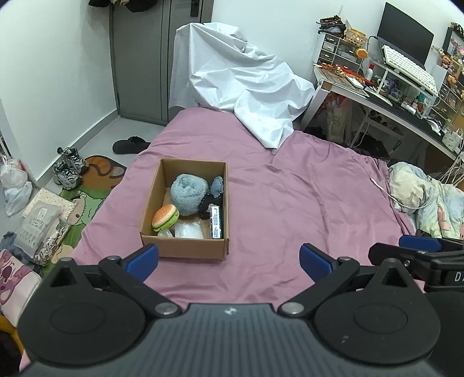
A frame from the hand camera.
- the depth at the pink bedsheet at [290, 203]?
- 536 millimetres
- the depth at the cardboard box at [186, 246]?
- 365 millimetres
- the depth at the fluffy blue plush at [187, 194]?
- 442 millimetres
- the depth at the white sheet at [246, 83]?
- 868 millimetres
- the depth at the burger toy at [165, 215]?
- 393 millimetres
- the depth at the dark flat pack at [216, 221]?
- 421 millimetres
